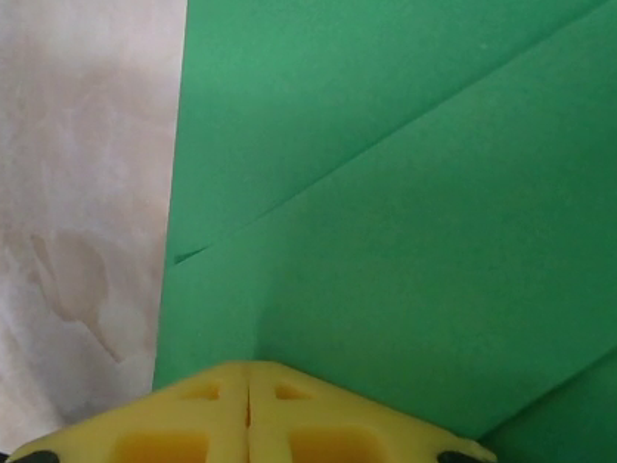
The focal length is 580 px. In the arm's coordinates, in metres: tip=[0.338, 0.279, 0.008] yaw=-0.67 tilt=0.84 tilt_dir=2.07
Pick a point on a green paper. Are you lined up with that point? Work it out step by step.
Green paper: at (467, 264)
Spot straight below the gripper: (259, 387)
Gap right in the image ~ 0.035 m
Gap up in the image ~ 0.029 m
Image right, in the arm's axes = (cos(yaw), sin(yaw)) = (cos(-0.67), sin(-0.67)) = (0.784, -0.621)
Image up, in the arm's axes = (-sin(yaw), cos(yaw)) = (0.621, 0.784)
Move = gap right * image right + gap up * image up = 0.035 * (0.784, -0.621) + 0.029 * (0.621, 0.784) = (0.045, 0.001) m
New position = tip + move = (0.338, 0.279) + (0.045, 0.001) = (0.383, 0.280) m
Distance to move = sqrt(0.045**2 + 0.001**2) = 0.045 m
Lined up (within 0.02 m)? 0.045 >= 0.02, so no
